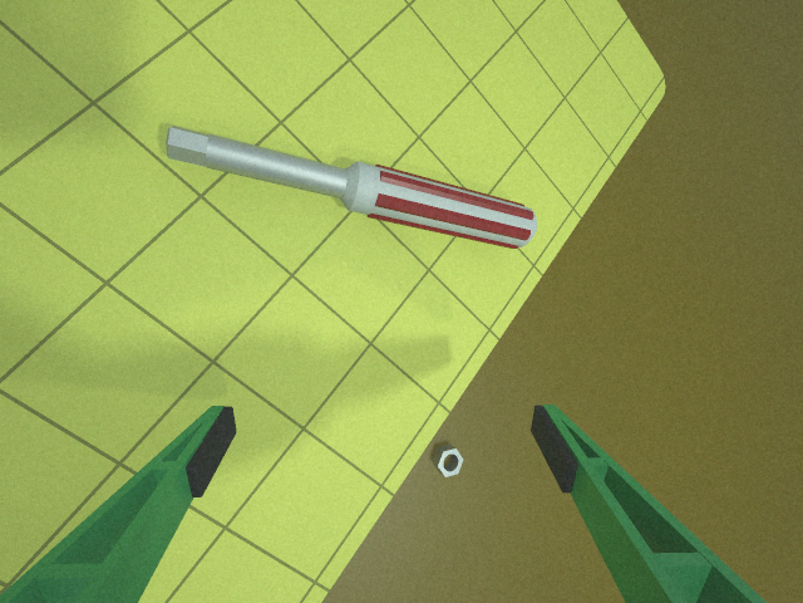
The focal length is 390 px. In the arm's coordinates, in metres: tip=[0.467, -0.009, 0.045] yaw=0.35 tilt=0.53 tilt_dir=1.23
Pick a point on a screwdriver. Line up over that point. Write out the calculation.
Screwdriver: at (366, 189)
Where the gripper would land: (357, 398)
Offset right in the image ≈ -0.002 m
Offset up in the image ≈ 0.069 m
Image right, in the arm's axes = (cos(yaw), sin(yaw)) = (cos(0.35), sin(0.35)) = (0.939, 0.343)
Image up, in the arm's axes = (-sin(yaw), cos(yaw)) = (-0.343, 0.939)
Move = offset right × image right + offset up × image up = -0.002 × (0.939, 0.343) + 0.069 × (-0.343, 0.939) = (-0.026, 0.064) m
Target = tip + move = (0.467, -0.009) + (-0.026, 0.064) = (0.441, 0.055) m
Distance to move = √((-0.026)² + 0.064²) = 0.069 m
Lined up already (within 0.02 m)? 0.069 ≥ 0.02, so no
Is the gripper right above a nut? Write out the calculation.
Nut: at (453, 462)
Where the gripper would land: (357, 398)
Offset right in the image ≈ 0.038 m
Offset up in the image ≈ -0.027 m
Image right, in the arm's axes = (cos(yaw), sin(yaw)) = (cos(0.35), sin(0.35)) = (0.939, 0.343)
Image up, in the arm's axes = (-sin(yaw), cos(yaw)) = (-0.343, 0.939)
Move = offset right × image right + offset up × image up = 0.038 × (0.939, 0.343) + (-0.027) × (-0.343, 0.939) = (0.045, -0.012) m
Target = tip + move = (0.467, -0.009) + (0.045, -0.012) = (0.512, -0.021) m
Distance to move = √(0.045² + (-0.012)²) = 0.047 m
Lined up (within 0.02 m)? 0.047 ≥ 0.02, so no
